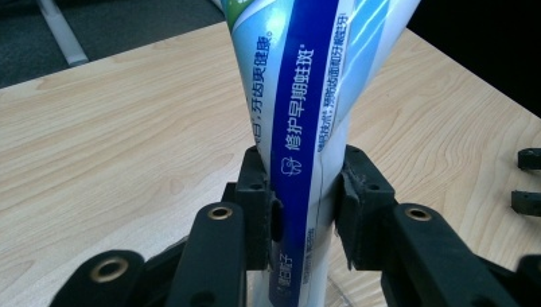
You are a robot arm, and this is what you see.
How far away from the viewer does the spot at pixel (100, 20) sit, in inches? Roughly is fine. 50 in
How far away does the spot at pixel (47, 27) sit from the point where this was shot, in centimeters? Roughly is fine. 120 cm
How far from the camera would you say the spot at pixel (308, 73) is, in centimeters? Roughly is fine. 7 cm
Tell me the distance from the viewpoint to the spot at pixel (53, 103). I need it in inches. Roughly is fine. 11 in
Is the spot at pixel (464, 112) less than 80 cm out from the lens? Yes
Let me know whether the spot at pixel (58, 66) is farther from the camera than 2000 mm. No
